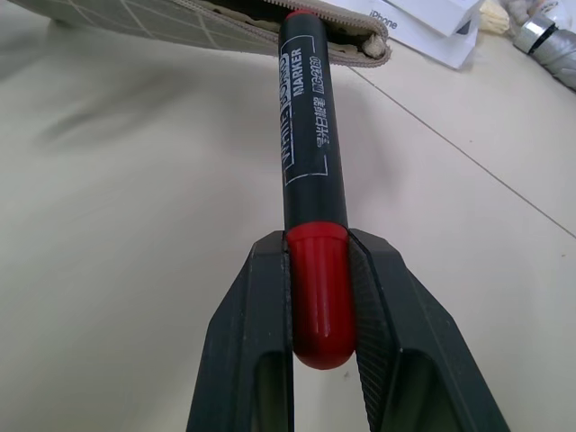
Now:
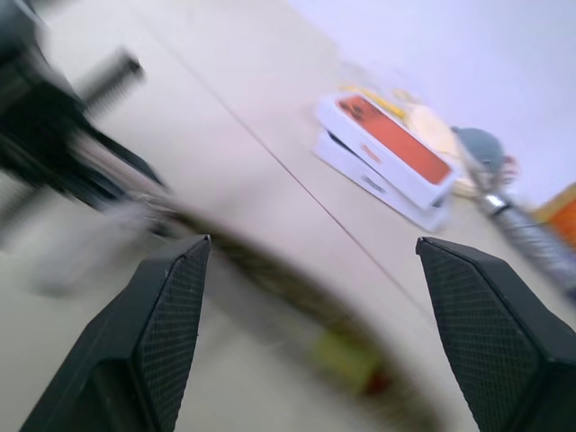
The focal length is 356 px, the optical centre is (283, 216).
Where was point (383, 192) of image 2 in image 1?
[396, 26]
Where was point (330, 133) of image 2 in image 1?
out of view
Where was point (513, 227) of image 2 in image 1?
[557, 56]
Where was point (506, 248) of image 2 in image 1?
[549, 83]
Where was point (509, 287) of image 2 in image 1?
on the gripper
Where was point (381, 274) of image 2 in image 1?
[401, 111]
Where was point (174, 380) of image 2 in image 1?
on the gripper
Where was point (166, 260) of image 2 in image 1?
on the gripper
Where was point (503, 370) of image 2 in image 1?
on the gripper
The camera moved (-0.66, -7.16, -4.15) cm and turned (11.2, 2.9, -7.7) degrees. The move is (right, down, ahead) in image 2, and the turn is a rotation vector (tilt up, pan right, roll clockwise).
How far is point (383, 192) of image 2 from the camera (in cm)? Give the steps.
Match in image 1: (396, 26)
Lens distortion: small
With the camera's turn undone = (396, 26) rotated by (-11.2, -2.9, 7.7) degrees = (387, 124)
Parallax in y = 124 - 192 = -68 px
Pixels from centre = 124 - 216 = -92 px
Depth = (focal length * move down - pixels from centre * move ahead) / parallax = (356 * (-7.16) - (-92) * (-4.15)) / (-68) = (-2548.96 - 381.8) / (-68) = -2930.76 / (-68) = 43.1 cm
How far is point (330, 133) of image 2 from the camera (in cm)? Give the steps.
Match in image 1: out of view, so can't triangulate
Estimated depth ~ 43.4 cm
